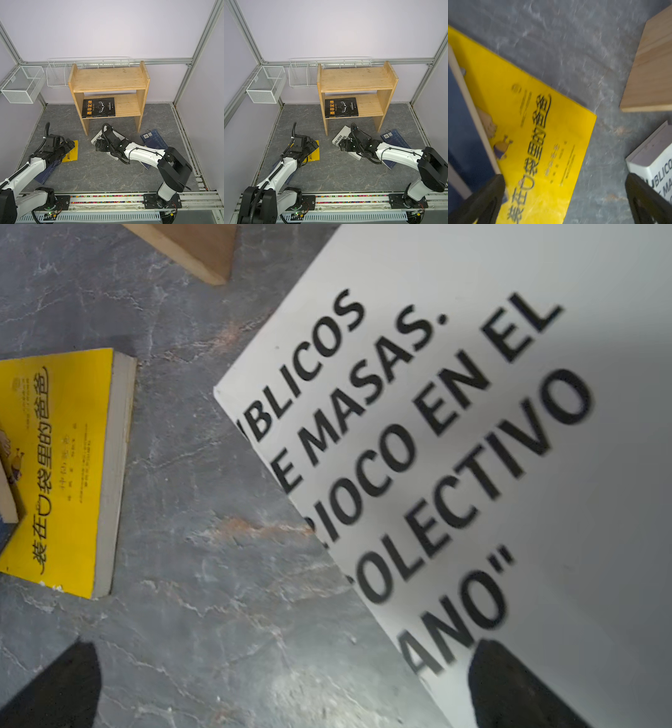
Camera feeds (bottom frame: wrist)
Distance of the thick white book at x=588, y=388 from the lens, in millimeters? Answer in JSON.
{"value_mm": 131}
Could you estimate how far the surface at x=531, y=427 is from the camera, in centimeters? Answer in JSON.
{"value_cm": 13.7}
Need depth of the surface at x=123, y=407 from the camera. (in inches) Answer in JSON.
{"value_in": 10.0}
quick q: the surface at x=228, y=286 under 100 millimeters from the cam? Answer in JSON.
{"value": false}
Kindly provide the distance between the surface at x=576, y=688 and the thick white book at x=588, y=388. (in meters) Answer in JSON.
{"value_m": 0.078}
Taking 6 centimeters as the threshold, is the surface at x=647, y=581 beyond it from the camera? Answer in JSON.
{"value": true}
